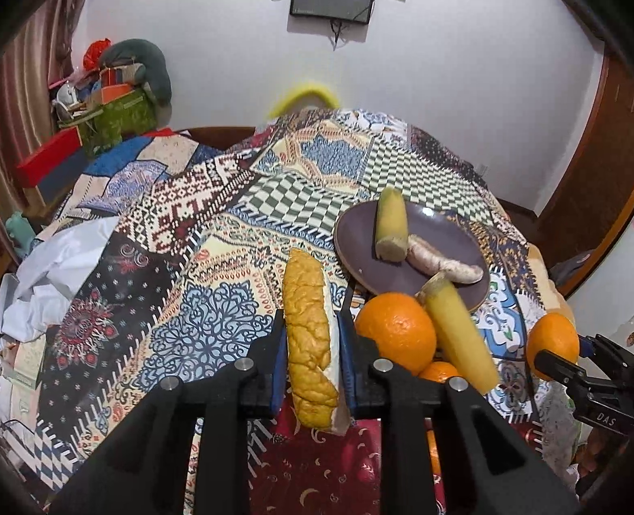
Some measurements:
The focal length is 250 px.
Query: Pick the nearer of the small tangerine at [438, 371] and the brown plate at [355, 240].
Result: The small tangerine.
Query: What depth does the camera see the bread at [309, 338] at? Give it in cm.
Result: 9.7 centimetres.
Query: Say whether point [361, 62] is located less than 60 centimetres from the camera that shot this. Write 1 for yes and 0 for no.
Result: 0
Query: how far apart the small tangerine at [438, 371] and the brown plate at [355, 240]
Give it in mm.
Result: 164 millimetres.
